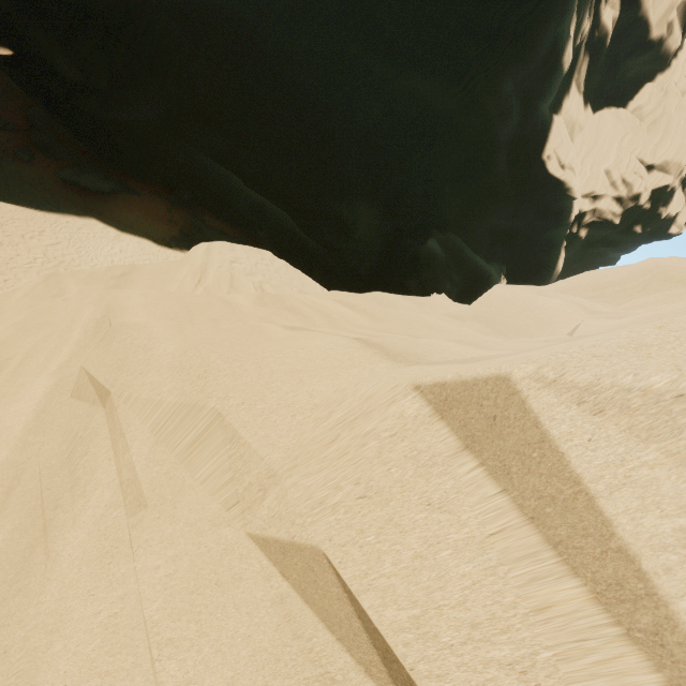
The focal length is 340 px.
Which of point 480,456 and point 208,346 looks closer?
point 480,456

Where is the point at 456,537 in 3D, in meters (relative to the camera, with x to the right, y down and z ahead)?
(0.37, 0.63, 1.12)

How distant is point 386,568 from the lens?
1.21 metres

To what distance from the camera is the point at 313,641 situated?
1.52m

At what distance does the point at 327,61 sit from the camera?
24.5 m

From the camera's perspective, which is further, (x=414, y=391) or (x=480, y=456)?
(x=414, y=391)

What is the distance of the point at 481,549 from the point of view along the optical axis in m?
1.06

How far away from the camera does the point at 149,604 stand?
198 centimetres

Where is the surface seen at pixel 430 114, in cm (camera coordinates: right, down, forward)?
(753, -1973, 2958)

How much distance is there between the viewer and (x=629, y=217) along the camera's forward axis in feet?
161

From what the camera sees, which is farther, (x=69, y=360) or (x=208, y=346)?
(x=69, y=360)

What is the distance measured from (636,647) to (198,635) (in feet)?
6.31

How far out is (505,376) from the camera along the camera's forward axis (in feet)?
3.39

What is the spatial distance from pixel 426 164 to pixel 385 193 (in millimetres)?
4672

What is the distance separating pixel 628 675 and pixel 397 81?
111 feet

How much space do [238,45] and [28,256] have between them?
18.0m

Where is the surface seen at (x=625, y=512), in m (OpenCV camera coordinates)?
(0.66, 0.40, 0.80)

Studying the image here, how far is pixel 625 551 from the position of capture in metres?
0.80

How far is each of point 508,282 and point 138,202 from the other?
4541 cm

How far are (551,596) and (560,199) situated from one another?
49.8m

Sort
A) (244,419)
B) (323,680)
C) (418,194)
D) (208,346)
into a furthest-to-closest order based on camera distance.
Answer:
(418,194) > (208,346) > (244,419) > (323,680)

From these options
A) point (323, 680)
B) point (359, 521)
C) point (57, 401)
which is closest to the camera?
point (359, 521)

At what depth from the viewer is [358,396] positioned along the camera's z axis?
1.64 metres
